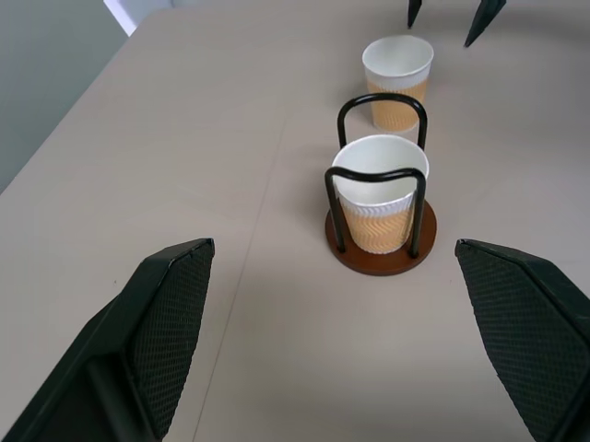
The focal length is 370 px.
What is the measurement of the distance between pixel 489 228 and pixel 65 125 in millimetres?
595

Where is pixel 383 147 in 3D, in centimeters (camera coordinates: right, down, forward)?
(7.2, -6.1, 29.4)

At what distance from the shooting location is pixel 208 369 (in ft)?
0.99

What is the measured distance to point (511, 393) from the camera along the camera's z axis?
0.08m

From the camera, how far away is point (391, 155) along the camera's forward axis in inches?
11.57

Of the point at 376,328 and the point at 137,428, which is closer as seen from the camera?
the point at 137,428

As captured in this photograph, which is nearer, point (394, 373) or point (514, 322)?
point (514, 322)

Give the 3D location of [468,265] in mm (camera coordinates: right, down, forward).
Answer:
(47, 12, 98)

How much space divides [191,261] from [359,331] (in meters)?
0.24

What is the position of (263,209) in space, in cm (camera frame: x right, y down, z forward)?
(-3.4, -1.4, 38.6)

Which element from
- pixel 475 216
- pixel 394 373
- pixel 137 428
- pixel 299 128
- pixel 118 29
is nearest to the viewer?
pixel 137 428

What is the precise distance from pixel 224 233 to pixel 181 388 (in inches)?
12.00

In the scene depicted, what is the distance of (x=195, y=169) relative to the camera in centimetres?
43.8

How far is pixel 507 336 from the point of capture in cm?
8.0

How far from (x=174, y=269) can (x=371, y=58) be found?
391 millimetres

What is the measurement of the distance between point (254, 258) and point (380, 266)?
11.9 centimetres

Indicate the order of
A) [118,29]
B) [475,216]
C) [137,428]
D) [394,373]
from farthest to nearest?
[118,29] → [475,216] → [394,373] → [137,428]

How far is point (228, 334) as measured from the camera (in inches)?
12.45

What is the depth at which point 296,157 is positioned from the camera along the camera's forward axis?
0.42 m

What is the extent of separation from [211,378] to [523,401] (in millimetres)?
267

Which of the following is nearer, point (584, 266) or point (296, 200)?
point (584, 266)

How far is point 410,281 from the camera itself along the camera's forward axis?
1.039 ft

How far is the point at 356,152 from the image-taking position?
0.970ft
